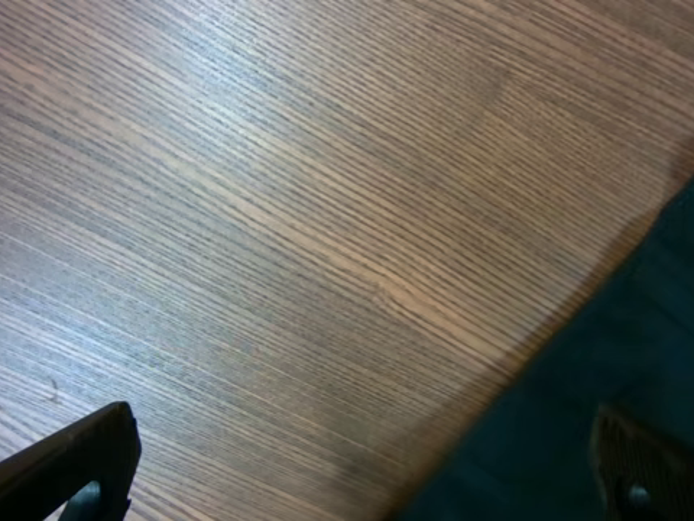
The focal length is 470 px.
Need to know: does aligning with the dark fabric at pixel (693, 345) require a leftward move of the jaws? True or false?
False.
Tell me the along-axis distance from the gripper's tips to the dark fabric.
About 8.3 centimeters.
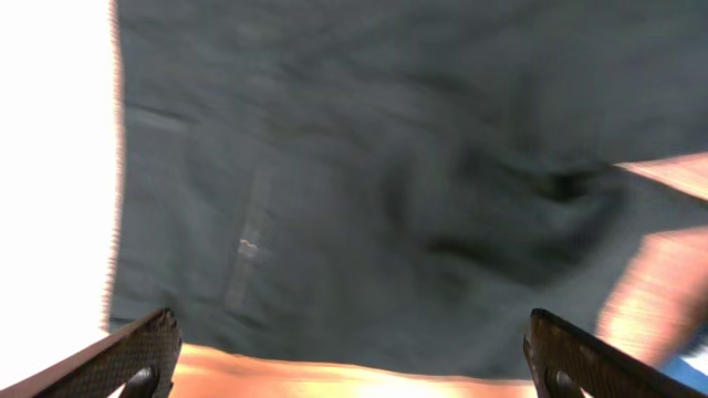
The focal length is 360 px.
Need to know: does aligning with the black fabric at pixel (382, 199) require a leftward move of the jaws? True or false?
False.
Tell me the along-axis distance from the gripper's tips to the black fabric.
About 19.6 centimeters.
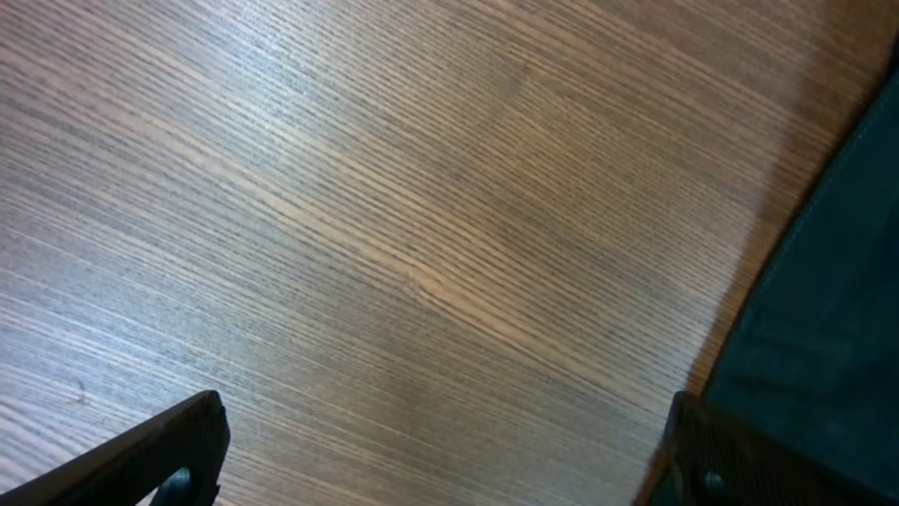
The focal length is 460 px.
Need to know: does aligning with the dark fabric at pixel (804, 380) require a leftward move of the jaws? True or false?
False.
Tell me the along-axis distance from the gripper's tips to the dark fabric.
About 8.8 centimeters.
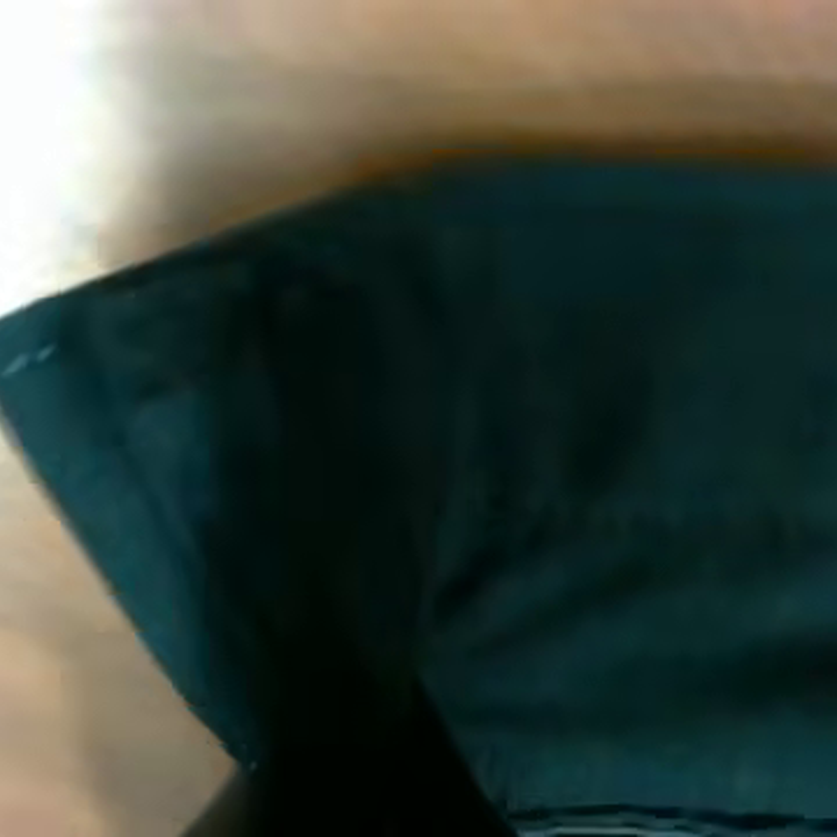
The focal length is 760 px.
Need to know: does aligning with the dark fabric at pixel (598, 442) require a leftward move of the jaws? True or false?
False.
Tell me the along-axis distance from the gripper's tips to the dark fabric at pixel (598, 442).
About 1.0 centimeters.
